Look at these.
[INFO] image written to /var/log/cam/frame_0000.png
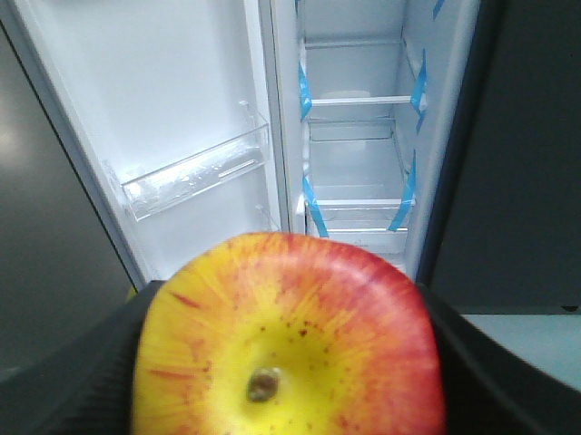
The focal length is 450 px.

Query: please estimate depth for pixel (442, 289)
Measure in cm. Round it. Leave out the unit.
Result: 126
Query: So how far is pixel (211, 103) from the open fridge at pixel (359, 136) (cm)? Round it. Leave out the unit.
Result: 79
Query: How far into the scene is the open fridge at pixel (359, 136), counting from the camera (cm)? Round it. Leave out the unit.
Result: 148
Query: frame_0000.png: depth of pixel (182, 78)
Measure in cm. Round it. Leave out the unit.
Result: 73
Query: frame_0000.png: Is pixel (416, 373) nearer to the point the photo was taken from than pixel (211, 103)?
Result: yes
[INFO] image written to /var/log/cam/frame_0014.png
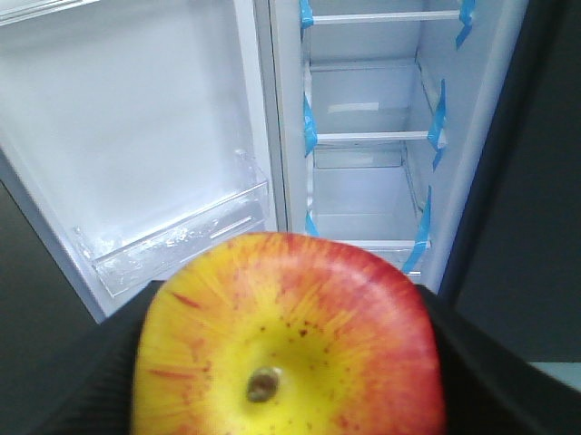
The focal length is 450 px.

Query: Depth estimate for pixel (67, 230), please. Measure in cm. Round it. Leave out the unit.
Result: 59
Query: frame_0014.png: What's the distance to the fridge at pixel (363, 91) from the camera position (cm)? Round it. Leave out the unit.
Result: 126
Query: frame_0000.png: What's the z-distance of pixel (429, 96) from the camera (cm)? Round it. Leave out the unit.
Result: 105
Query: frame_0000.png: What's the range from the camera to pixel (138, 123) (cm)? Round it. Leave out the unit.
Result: 73
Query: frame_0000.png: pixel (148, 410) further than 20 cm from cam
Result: no
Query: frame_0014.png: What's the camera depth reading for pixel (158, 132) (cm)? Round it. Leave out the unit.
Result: 61
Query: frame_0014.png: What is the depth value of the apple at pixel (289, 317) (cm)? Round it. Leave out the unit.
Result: 9
